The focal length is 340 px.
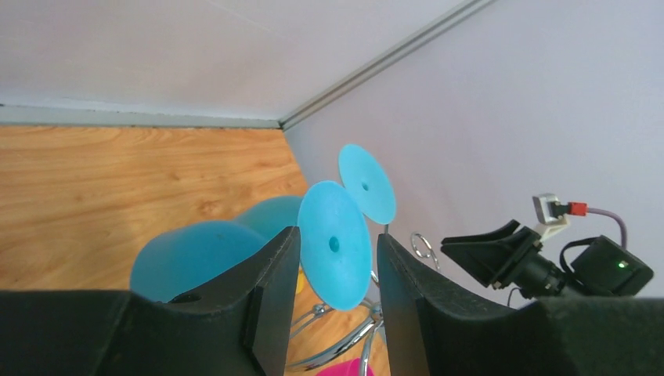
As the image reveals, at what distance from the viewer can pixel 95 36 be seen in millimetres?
361

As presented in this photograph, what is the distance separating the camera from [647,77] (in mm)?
653

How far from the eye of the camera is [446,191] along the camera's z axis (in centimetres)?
83.7

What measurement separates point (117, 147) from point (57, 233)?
0.151m

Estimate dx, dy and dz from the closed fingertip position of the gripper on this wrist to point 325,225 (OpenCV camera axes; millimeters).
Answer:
(-7, 1, 44)

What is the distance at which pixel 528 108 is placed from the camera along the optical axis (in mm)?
739

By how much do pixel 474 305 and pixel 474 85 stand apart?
83.1cm

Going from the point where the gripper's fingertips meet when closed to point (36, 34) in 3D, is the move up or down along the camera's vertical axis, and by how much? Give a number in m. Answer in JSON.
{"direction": "up", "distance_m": 0.171}

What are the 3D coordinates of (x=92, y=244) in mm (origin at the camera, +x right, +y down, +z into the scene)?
(-291, 63, 395)

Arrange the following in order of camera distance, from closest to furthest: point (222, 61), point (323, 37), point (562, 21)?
point (222, 61), point (323, 37), point (562, 21)

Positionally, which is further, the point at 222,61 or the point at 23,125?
the point at 222,61

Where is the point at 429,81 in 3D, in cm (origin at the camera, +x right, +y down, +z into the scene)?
(21.9, -26.4, 80.7)

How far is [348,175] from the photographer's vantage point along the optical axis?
0.887ft

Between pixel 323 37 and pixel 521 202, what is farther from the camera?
pixel 521 202

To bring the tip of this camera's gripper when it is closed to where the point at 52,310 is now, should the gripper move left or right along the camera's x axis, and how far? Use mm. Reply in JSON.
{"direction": "left", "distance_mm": 28}

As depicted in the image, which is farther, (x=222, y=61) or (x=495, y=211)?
(x=495, y=211)

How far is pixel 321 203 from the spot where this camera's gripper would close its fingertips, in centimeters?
4.7

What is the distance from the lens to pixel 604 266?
43.7 cm

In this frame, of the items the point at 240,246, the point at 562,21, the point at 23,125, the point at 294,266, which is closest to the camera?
the point at 294,266

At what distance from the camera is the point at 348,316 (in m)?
0.801

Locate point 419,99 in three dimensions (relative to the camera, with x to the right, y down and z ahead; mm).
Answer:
(199, -223, 824)

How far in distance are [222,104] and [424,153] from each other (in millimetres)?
483

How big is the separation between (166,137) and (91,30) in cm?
22.5

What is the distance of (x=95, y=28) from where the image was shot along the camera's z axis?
1.150 ft

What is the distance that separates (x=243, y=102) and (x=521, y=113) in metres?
0.609

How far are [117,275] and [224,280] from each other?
0.408 m

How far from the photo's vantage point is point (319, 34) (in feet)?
1.943
